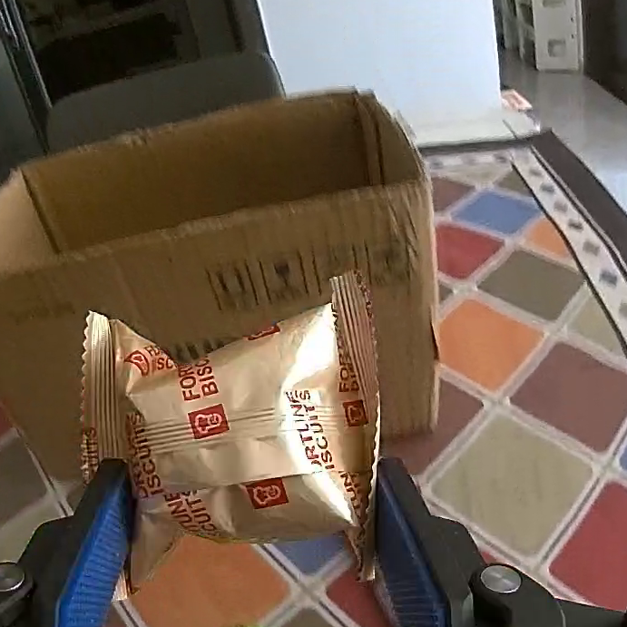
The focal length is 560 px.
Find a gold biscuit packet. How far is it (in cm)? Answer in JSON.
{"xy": [254, 442], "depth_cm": 10.3}
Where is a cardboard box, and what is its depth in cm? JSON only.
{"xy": [199, 233], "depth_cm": 21.2}
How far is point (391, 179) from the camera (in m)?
0.295
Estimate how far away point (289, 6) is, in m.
1.238
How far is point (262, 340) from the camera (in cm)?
11.4
